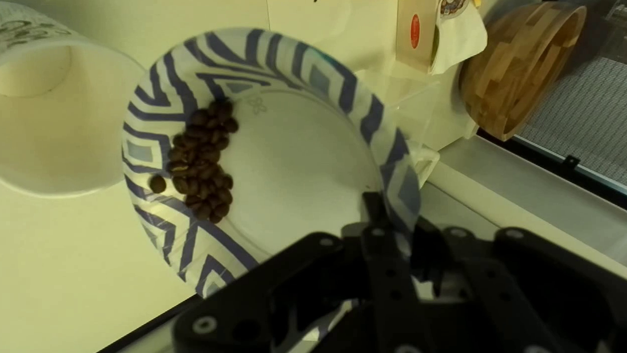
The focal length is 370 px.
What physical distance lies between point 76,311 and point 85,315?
0.02 metres

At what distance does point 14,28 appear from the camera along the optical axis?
7.23 inches

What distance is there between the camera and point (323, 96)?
13.2 cm

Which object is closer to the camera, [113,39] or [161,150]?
[161,150]

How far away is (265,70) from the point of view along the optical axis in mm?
140

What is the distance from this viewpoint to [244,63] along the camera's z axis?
0.14 m

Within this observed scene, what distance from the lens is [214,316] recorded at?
87mm

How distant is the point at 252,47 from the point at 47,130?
0.608 ft

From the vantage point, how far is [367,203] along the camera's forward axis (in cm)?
15.8

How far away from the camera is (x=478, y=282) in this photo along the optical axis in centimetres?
9.3

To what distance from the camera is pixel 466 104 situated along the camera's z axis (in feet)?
2.72

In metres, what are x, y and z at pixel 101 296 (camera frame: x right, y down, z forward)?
(-0.243, 0.139, 0.422)

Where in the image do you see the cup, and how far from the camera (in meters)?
[59,117], 0.252 meters

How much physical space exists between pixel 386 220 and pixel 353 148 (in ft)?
0.14

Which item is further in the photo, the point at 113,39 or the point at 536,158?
the point at 536,158

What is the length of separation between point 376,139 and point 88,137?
203 mm

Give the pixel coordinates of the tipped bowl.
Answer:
[293, 162]

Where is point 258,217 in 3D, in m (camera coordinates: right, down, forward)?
(-0.032, 0.024, 0.211)

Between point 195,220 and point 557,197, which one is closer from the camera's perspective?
point 195,220
